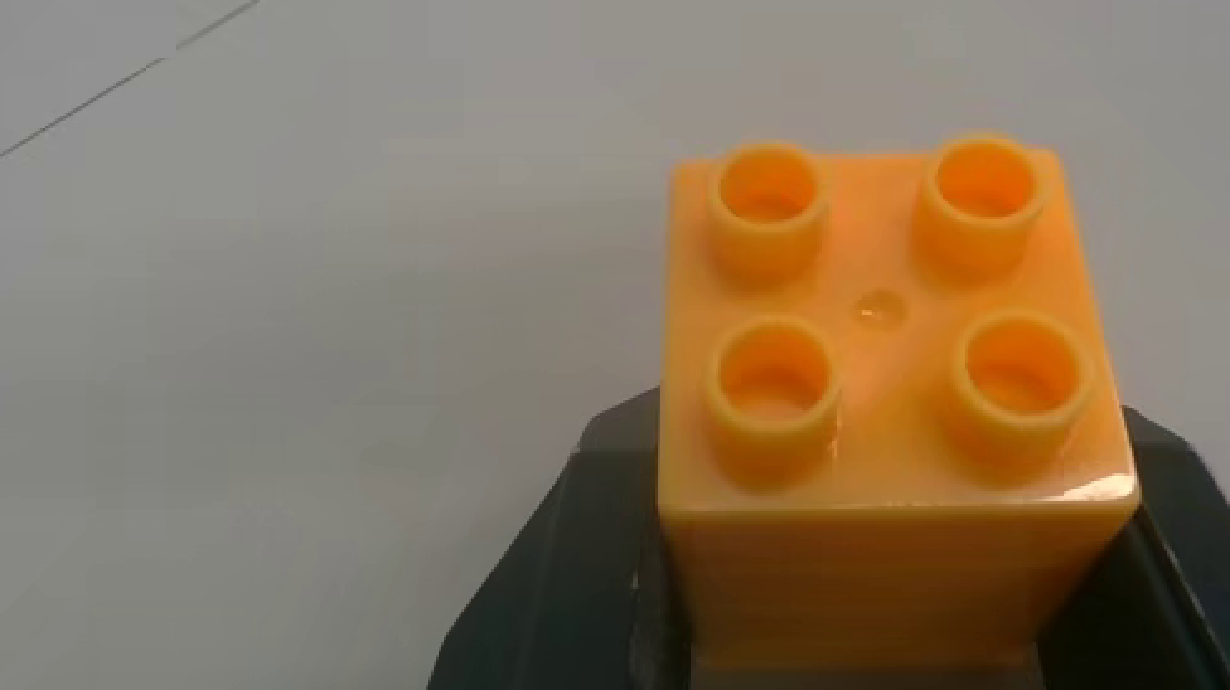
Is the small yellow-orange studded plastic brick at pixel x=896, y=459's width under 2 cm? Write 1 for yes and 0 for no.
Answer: 0
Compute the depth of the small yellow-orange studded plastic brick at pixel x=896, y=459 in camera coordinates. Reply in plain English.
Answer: The small yellow-orange studded plastic brick at pixel x=896, y=459 lies at roughly 6.8 cm from the camera.
